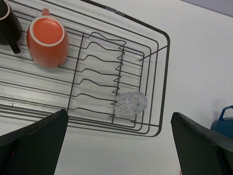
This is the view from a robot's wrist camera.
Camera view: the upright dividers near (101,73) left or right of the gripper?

Left

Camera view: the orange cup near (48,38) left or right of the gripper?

Left

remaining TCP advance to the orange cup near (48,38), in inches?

7.7 in

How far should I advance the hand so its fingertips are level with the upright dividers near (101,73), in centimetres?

23.2 cm

